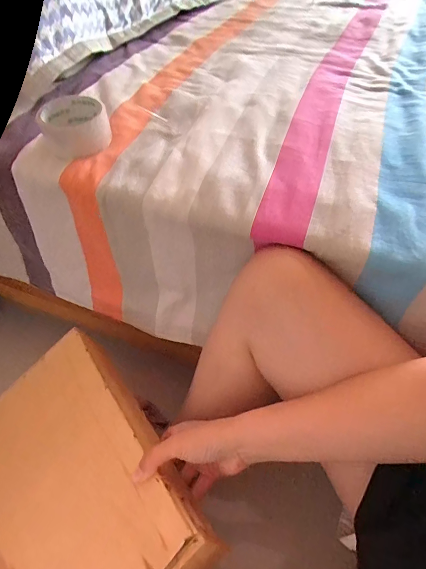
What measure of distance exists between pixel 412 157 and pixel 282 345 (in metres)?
0.283

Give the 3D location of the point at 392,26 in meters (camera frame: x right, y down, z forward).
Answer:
(0.373, -0.537, 0.773)

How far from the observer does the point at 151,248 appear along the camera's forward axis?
0.498 meters

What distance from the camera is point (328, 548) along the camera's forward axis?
89.6 centimetres

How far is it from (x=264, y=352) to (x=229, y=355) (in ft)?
0.180

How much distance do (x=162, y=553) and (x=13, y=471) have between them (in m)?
0.241

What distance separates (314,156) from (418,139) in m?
0.152

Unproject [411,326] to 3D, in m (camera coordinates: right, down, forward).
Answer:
(0.213, 0.045, 0.400)

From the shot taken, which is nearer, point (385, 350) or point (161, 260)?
point (385, 350)

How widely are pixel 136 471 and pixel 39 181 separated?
15.18 inches

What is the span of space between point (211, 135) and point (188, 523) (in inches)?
18.02

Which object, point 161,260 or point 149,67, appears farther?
point 149,67

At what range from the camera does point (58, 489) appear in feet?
1.415

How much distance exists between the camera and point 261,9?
88.0 cm

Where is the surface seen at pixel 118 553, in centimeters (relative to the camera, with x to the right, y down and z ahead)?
(-9.3, 26.6, 36.8)

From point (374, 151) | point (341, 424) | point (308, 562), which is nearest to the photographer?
point (341, 424)

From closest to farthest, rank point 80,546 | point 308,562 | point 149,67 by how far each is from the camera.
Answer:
point 80,546, point 149,67, point 308,562

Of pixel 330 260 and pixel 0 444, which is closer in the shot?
pixel 330 260

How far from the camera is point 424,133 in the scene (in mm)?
500

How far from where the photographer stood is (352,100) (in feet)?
1.837

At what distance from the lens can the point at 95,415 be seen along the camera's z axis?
0.460m

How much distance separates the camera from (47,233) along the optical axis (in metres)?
0.559

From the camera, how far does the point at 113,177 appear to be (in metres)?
0.465
